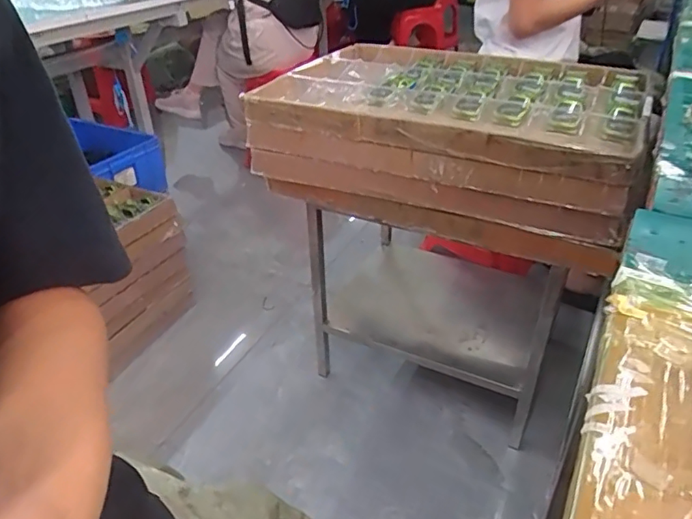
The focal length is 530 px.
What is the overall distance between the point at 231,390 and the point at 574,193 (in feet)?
3.025

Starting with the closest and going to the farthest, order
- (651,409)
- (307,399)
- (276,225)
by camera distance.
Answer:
(651,409), (307,399), (276,225)

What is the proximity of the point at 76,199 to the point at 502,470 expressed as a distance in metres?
1.046

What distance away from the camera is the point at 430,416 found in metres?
1.192

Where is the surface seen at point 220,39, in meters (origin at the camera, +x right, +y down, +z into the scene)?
(-0.489, -0.859, 2.078)

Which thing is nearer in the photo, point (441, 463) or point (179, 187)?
point (441, 463)

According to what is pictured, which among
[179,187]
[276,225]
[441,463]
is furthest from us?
[179,187]

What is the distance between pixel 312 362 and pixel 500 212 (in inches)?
27.52

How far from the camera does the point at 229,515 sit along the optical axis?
0.781 m

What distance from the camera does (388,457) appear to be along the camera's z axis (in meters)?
1.115

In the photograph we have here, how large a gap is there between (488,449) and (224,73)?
5.471 feet

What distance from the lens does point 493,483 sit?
1.065m

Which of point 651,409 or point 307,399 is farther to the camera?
point 307,399

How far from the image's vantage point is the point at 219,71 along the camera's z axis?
211.3 centimetres

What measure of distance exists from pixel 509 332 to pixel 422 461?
0.425 m

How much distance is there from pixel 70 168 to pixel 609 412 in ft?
0.969

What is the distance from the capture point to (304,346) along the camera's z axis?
1402mm

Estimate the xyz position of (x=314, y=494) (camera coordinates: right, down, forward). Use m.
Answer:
(-0.062, 0.471, 1.066)

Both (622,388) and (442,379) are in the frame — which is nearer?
(622,388)

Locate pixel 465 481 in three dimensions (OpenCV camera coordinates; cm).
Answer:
(23.9, 44.4, 106.8)

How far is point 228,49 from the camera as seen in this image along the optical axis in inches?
76.60

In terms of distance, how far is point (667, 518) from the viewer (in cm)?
18.8

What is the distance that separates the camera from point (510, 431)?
3.842ft
